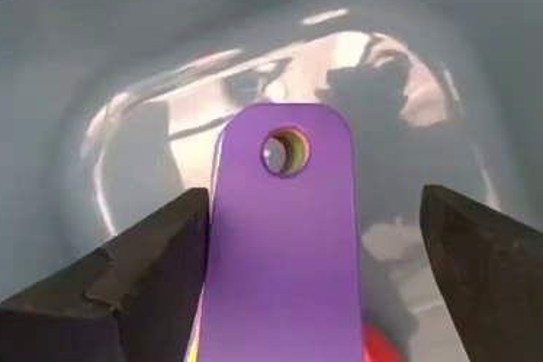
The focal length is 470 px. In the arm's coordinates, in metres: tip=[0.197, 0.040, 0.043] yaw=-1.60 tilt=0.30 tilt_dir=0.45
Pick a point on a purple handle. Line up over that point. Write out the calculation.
Purple handle: pixel (283, 247)
Where the gripper would land: (315, 211)
Gap right in the picture: about -0.006 m
Gap up in the picture: about -0.005 m
Picture right, in the arm's axes = (cos(yaw), sin(yaw)) = (cos(-1.60), sin(-1.60)) = (-0.029, -1.000)
Picture up, in the arm's axes = (-sin(yaw), cos(yaw)) = (1.000, -0.029)
Move = gap right * picture right + gap up * picture up = -0.006 * (-0.029, -1.000) + (-0.005) * (1.000, -0.029) = (-0.005, 0.006) m
Target = tip + move = (0.197, 0.040) + (-0.005, 0.006) = (0.192, 0.046) m
Distance to move = sqrt((-0.005)^2 + 0.006^2) = 0.008 m
Lined up before the move (within 0.02 m)? 0.008 < 0.02, so yes
